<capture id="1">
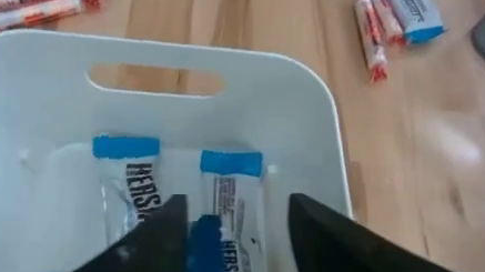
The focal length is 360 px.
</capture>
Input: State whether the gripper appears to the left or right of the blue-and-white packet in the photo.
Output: right
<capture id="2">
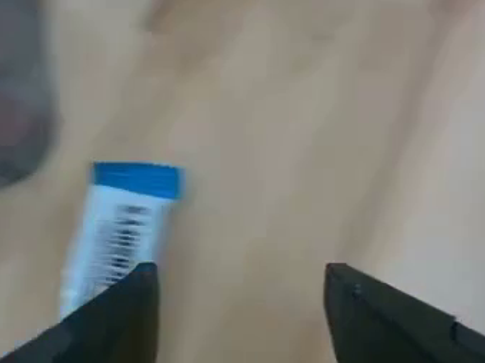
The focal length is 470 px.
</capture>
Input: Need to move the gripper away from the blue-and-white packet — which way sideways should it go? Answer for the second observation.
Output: right
